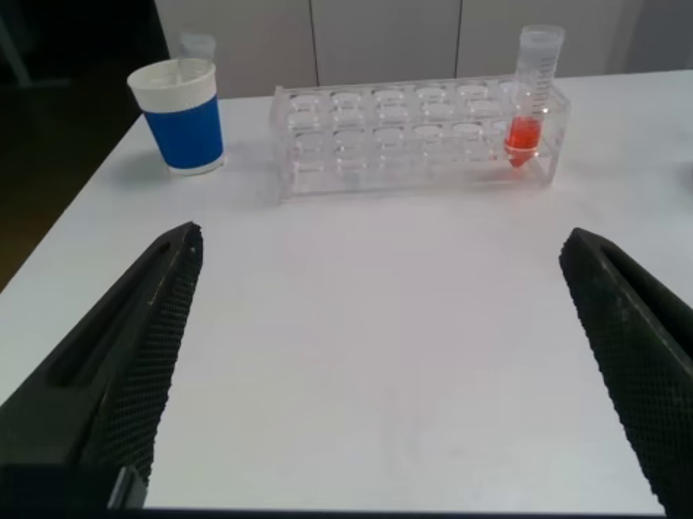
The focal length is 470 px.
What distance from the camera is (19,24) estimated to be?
2820 millimetres

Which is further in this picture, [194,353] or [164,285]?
[194,353]

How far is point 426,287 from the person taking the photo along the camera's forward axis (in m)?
0.326

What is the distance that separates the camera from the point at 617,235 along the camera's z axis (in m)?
0.359

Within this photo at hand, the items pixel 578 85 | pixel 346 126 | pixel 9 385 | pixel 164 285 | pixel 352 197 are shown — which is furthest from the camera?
pixel 578 85

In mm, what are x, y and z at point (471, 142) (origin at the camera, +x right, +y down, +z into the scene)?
(107, -100, 403)

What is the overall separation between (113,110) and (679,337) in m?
2.861

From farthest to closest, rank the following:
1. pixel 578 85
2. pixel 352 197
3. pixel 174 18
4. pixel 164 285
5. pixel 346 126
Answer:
pixel 174 18 → pixel 578 85 → pixel 352 197 → pixel 346 126 → pixel 164 285

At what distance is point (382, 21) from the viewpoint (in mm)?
1262

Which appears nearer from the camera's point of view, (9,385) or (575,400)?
(575,400)

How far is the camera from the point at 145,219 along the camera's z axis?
409 millimetres

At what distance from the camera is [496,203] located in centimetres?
39.7

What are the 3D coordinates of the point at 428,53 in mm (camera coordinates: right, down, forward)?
(228, -576, 1314)

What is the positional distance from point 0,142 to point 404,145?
2.646 metres

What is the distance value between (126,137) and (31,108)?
8.631 feet

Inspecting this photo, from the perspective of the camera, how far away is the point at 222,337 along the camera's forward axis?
301 mm

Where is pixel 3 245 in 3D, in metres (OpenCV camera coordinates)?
(-1.240, -0.050, 1.666)

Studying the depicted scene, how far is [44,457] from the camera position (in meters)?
0.062

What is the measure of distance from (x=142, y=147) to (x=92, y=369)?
1.616 ft

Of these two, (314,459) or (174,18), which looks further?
(174,18)

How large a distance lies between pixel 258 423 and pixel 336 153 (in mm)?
235

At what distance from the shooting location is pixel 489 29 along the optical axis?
48.15 inches

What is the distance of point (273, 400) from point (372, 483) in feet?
0.234
